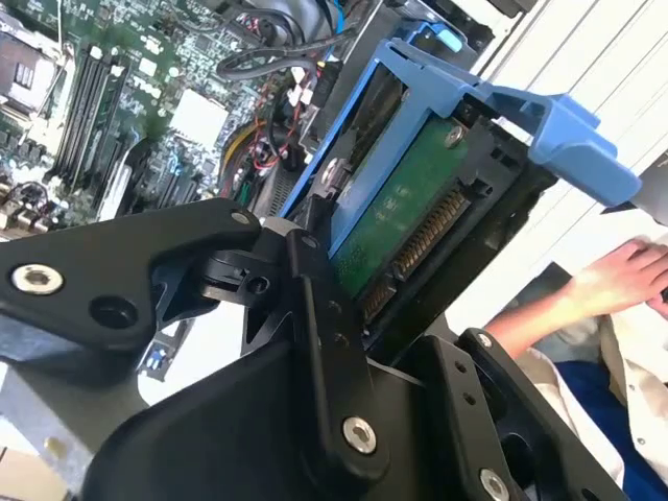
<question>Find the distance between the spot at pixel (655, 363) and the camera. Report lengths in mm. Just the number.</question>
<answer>792</answer>
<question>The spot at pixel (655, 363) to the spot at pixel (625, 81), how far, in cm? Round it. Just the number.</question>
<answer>64</answer>
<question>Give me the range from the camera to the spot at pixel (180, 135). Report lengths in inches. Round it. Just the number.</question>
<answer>16</answer>
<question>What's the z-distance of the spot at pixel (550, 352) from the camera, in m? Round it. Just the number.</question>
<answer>0.88</answer>
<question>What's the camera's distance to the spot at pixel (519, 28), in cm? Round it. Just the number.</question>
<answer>39</answer>
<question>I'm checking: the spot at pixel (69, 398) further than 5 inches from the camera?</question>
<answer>No.</answer>
